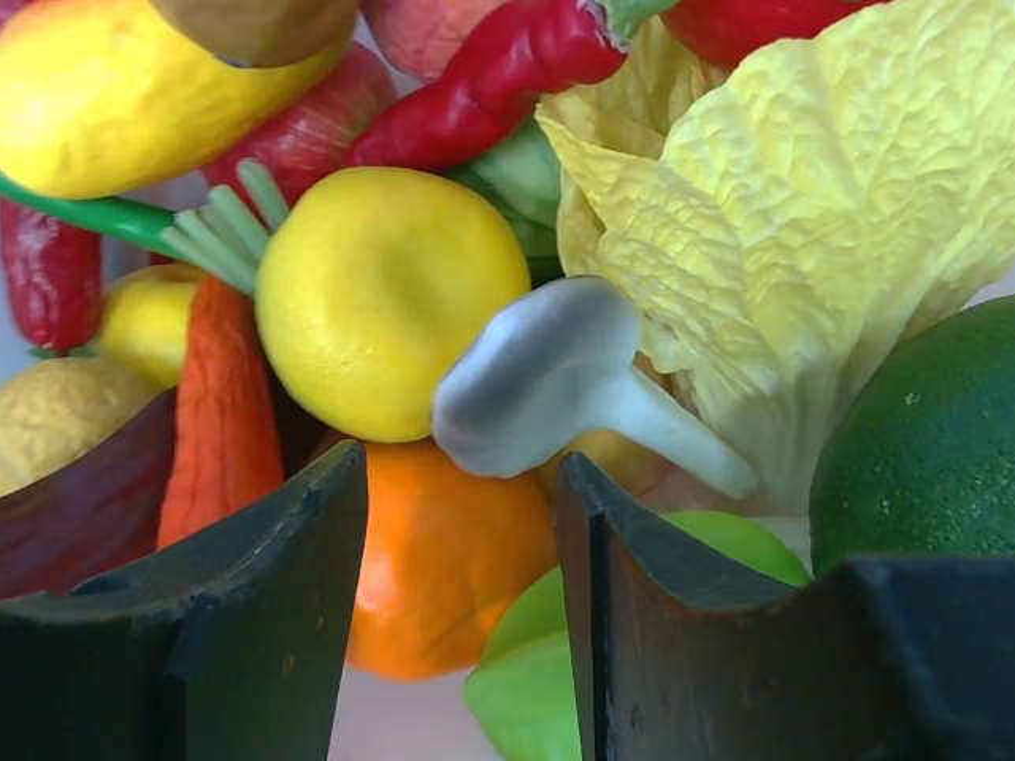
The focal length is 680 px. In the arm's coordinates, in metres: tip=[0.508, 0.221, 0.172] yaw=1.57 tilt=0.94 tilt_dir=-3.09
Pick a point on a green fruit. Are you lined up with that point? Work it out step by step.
Green fruit: pixel (1011, 428)
Where the gripper would land if lowered vertically: (462, 457)
Offset right in the picture ~ 0.103 m
Offset up in the picture ~ 0.006 m
Picture right, in the arm's axes = (cos(yaw), sin(yaw)) = (cos(1.57), sin(1.57)) = (0.001, 1.000)
Picture up, in the arm's axes = (-sin(yaw), cos(yaw)) = (-1.000, 0.001)
Move = offset right * picture right + offset up * picture up = 0.103 * (0.001, 1.000) + 0.006 * (-1.000, 0.001) = (-0.006, 0.103) m
Goal = tip + move = (0.508, 0.221) + (-0.006, 0.103) = (0.502, 0.324) m
Distance to move = sqrt((-0.006)**2 + 0.103**2) = 0.103 m
Lined up (within 0.02 m)? 0.103 >= 0.02, so no
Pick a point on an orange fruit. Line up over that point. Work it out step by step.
Orange fruit: pixel (448, 554)
Where the gripper would land if lowered vertically: (462, 457)
Offset right in the picture ~ -0.007 m
Offset up in the picture ~ -0.027 m
Picture right, in the arm's axes = (cos(yaw), sin(yaw)) = (cos(1.57), sin(1.57)) = (0.001, 1.000)
Picture up, in the arm's axes = (-sin(yaw), cos(yaw)) = (-1.000, 0.001)
Move = offset right * picture right + offset up * picture up = -0.007 * (0.001, 1.000) + (-0.027) * (-1.000, 0.001) = (0.027, -0.007) m
Goal = tip + move = (0.508, 0.221) + (0.027, -0.007) = (0.535, 0.214) m
Distance to move = sqrt(0.027**2 + (-0.007)**2) = 0.028 m
Already lined up (within 0.02 m)? 0.028 >= 0.02, so no
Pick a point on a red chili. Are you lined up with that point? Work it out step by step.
Red chili: pixel (495, 64)
Where the gripper would land if lowered vertically: (462, 457)
Offset right in the picture ~ 0.009 m
Offset up in the picture ~ 0.091 m
Picture right, in the arm's axes = (cos(yaw), sin(yaw)) = (cos(1.57), sin(1.57)) = (0.001, 1.000)
Picture up, in the arm's axes = (-sin(yaw), cos(yaw)) = (-1.000, 0.001)
Move = offset right * picture right + offset up * picture up = 0.009 * (0.001, 1.000) + 0.091 * (-1.000, 0.001) = (-0.091, 0.009) m
Goal = tip + move = (0.508, 0.221) + (-0.091, 0.009) = (0.417, 0.230) m
Distance to move = sqrt((-0.091)**2 + 0.009**2) = 0.091 m
Lined up (within 0.02 m)? 0.091 >= 0.02, so no
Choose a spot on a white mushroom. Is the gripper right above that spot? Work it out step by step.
White mushroom: pixel (543, 381)
Where the gripper would land if lowered vertically: (462, 457)
Offset right in the picture ~ 0.018 m
Offset up in the picture ~ 0.017 m
Picture right, in the arm's axes = (cos(yaw), sin(yaw)) = (cos(1.57), sin(1.57)) = (0.001, 1.000)
Picture up, in the arm's axes = (-sin(yaw), cos(yaw)) = (-1.000, 0.001)
Move = offset right * picture right + offset up * picture up = 0.018 * (0.001, 1.000) + 0.017 * (-1.000, 0.001) = (-0.017, 0.018) m
Goal = tip + move = (0.508, 0.221) + (-0.017, 0.018) = (0.491, 0.239) m
Distance to move = sqrt((-0.017)**2 + 0.018**2) = 0.025 m
Lined up (within 0.02 m)? 0.025 >= 0.02, so no
